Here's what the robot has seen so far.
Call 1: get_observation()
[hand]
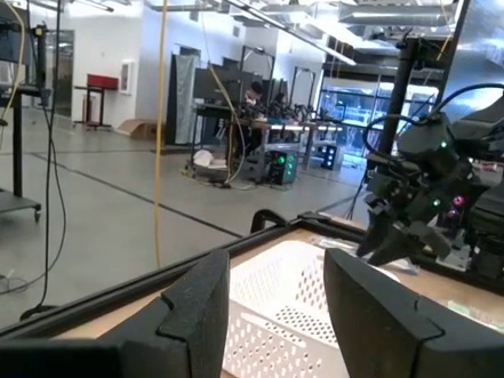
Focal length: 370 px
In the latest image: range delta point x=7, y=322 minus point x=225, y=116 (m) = -3.36
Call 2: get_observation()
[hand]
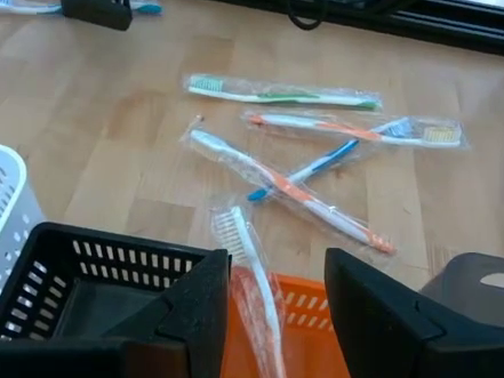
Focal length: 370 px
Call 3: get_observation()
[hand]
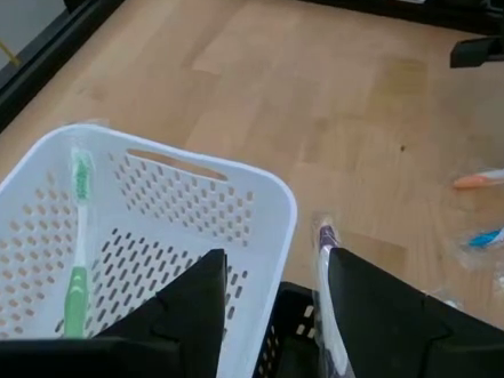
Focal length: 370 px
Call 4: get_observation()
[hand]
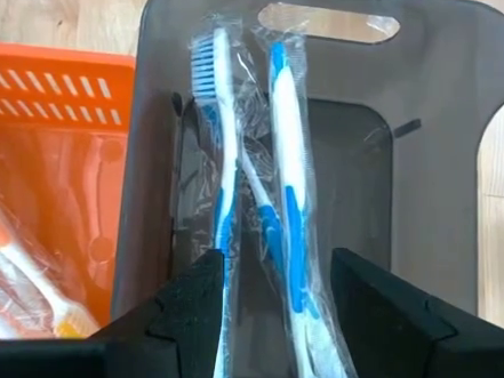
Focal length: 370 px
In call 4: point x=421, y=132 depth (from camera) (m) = 0.19
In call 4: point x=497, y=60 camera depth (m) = 0.14
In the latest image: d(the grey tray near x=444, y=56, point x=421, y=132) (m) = 0.04
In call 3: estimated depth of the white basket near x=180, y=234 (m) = 0.26
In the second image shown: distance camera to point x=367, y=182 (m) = 0.32
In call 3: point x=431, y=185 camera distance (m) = 0.29
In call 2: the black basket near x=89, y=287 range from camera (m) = 0.24
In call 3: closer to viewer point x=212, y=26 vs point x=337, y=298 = point x=337, y=298
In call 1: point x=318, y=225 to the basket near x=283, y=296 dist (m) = 0.35
